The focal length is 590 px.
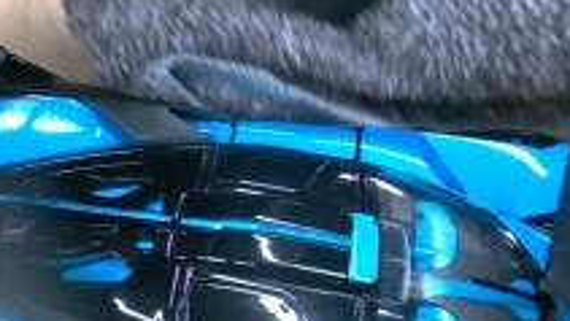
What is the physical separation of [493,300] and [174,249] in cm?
5.1

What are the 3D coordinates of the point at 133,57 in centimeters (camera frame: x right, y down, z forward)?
(-3.0, -2.0, 11.4)

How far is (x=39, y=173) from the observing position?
0.334 feet

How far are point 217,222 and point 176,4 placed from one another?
47 mm

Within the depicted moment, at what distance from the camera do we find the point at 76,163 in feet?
0.338

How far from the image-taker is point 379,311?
9.0 centimetres

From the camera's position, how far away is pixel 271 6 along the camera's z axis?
115 mm

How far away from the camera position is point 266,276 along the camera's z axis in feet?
0.290

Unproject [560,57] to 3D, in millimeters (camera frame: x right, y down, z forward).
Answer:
(50, -19, 112)

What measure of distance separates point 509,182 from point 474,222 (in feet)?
0.037

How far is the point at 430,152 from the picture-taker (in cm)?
11.1

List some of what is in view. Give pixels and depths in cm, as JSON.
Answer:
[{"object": "blue toy car", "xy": [255, 276], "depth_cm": 8.8}]

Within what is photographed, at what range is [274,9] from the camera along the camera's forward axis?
115 millimetres

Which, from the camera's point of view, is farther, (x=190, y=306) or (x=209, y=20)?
(x=209, y=20)

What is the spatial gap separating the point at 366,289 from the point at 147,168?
0.042 meters

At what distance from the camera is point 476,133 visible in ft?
0.377

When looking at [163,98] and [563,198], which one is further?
[163,98]

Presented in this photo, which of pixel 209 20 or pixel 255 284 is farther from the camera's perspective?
pixel 209 20
